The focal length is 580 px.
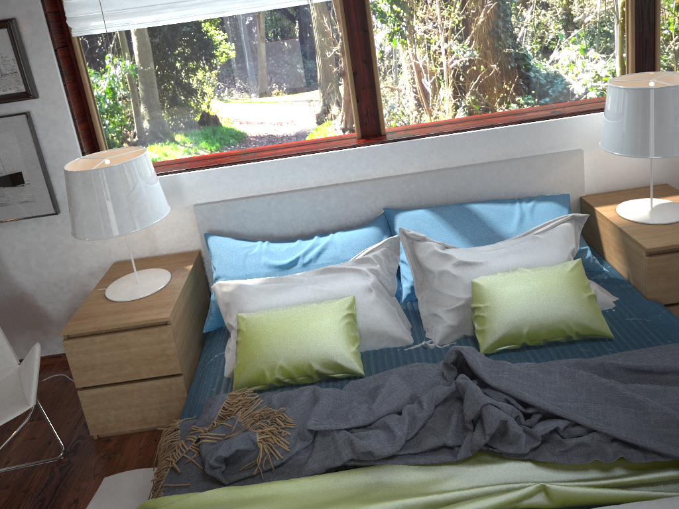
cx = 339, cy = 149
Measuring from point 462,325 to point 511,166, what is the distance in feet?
2.93

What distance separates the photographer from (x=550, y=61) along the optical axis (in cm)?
280

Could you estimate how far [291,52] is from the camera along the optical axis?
9.03ft

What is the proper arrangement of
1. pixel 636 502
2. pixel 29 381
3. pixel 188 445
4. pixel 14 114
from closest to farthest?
pixel 636 502
pixel 188 445
pixel 29 381
pixel 14 114

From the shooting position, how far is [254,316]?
7.22ft

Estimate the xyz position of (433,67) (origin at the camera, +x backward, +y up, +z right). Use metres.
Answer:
(-2.79, 0.39, 0.45)

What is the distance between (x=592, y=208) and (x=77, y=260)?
2.48 meters

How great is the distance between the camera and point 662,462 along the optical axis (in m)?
1.47

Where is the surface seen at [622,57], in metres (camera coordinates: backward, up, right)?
(-2.81, 0.45, 1.38)

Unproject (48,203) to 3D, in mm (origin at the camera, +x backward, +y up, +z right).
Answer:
(-2730, -256, -1372)

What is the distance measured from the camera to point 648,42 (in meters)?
2.79

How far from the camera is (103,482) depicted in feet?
6.97

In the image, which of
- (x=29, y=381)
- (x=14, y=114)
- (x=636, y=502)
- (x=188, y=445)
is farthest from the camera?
(x=14, y=114)

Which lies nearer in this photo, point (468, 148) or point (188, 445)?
point (188, 445)

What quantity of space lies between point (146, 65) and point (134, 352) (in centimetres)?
129

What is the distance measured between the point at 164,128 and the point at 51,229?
0.73m

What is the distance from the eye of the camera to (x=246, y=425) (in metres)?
1.81

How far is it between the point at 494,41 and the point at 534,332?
4.50ft

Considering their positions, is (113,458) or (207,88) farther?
(207,88)

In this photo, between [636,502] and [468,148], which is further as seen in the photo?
[468,148]

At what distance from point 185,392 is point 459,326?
1.12 m

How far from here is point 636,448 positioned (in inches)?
58.4

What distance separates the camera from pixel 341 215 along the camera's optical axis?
278 centimetres
